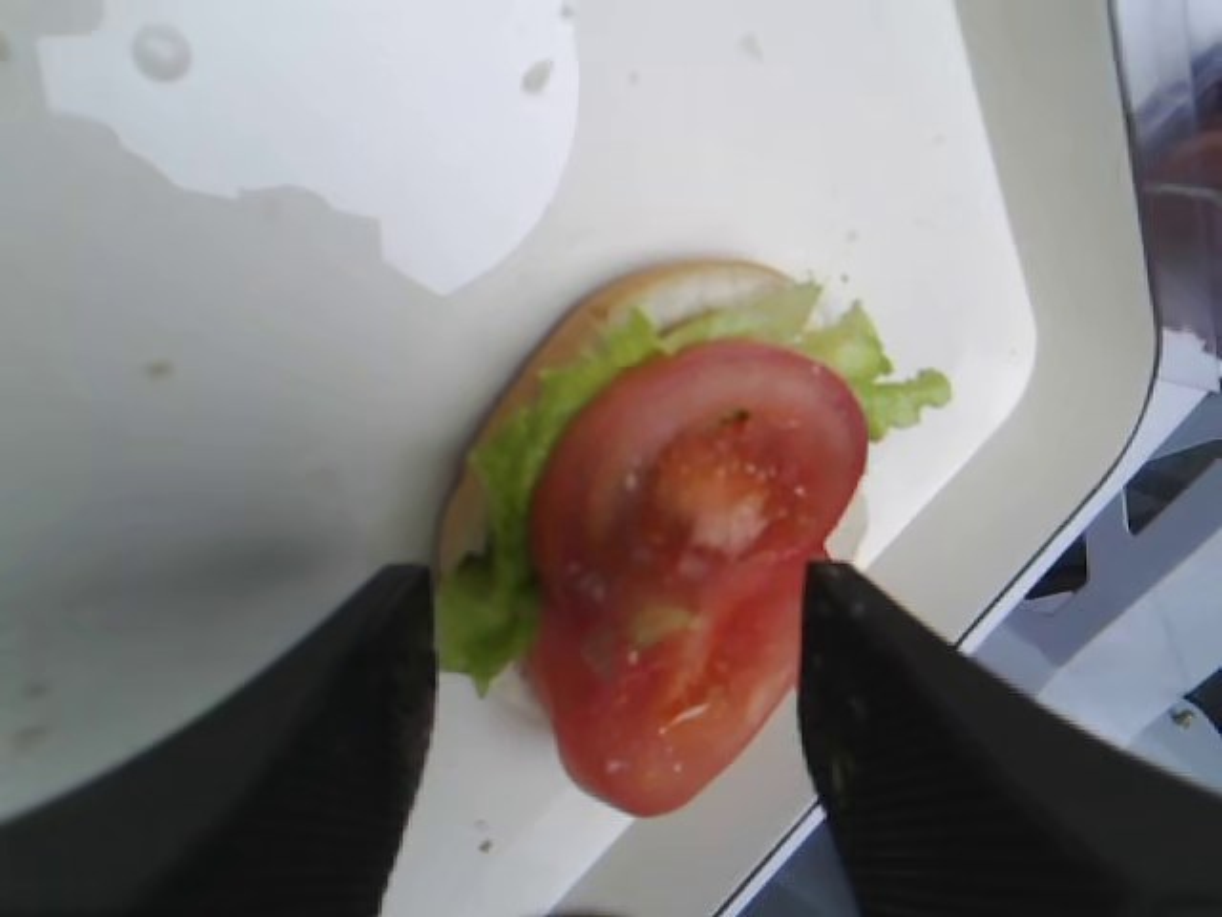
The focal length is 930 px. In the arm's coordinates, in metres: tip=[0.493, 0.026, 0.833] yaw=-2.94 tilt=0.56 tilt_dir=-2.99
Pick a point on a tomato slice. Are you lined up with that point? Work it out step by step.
Tomato slice: pixel (695, 556)
Going straight down, the gripper lands at: (545, 561)
Offset right in the image ≈ 0.024 m
Offset up in the image ≈ -0.005 m
Image right, in the arm's axes = (cos(yaw), sin(yaw)) = (cos(-2.94), sin(-2.94)) = (-0.980, -0.200)
Image up, in the arm's axes = (-sin(yaw), cos(yaw)) = (0.200, -0.980)
Move = offset right · image right + offset up · image up = 0.024 · (-0.980, -0.200) + (-0.005) · (0.200, -0.980) = (-0.025, 0.000) m
Goal = tip + move = (0.493, 0.026) + (-0.025, 0.000) = (0.468, 0.026) m
Length of the move = √((-0.025)² + 0.000²) = 0.025 m
Lined up (within 0.02 m)? 0.025 ≥ 0.02, so no
